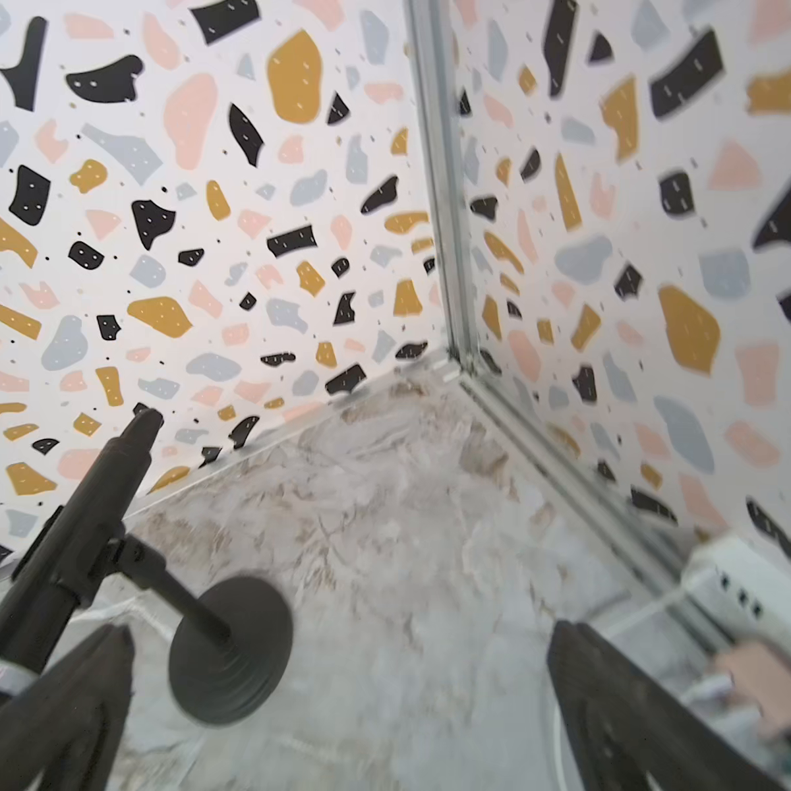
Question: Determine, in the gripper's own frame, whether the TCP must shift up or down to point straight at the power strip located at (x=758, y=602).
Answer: down

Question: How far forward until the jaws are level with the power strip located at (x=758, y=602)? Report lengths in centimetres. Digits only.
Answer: 14.7

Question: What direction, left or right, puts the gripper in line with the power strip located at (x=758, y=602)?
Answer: right

